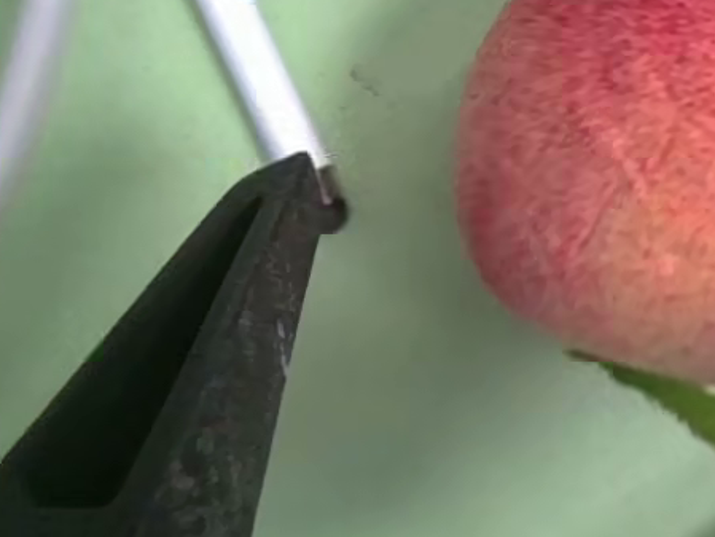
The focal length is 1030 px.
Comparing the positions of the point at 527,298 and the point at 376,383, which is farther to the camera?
the point at 376,383

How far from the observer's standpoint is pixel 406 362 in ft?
0.627

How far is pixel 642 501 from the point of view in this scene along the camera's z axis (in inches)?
7.52

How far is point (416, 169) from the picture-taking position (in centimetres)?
18.8

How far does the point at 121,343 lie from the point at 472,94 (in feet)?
0.209

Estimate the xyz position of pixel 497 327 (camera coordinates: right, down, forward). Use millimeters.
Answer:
(26, 11, 190)

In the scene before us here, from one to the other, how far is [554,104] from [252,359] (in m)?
0.049

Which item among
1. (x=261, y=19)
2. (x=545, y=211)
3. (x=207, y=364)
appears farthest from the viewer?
(x=261, y=19)

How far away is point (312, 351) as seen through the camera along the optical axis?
0.192 m

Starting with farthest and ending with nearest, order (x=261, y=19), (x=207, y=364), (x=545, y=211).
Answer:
(x=261, y=19), (x=545, y=211), (x=207, y=364)

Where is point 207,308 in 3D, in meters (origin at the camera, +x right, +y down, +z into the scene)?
(-0.013, 0.004, 0.104)

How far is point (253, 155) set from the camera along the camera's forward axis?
0.621 ft

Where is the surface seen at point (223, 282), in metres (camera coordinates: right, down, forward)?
(-0.012, 0.001, 0.106)

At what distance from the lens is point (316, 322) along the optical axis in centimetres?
19.2

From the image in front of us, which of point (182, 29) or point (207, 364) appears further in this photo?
point (182, 29)

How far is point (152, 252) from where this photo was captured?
0.192m

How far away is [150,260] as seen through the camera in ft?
0.630

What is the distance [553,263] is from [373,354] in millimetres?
68

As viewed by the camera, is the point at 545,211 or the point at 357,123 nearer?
the point at 545,211

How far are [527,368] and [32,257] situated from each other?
8.8 cm

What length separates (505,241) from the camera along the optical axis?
0.134 metres

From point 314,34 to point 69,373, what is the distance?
7.2cm
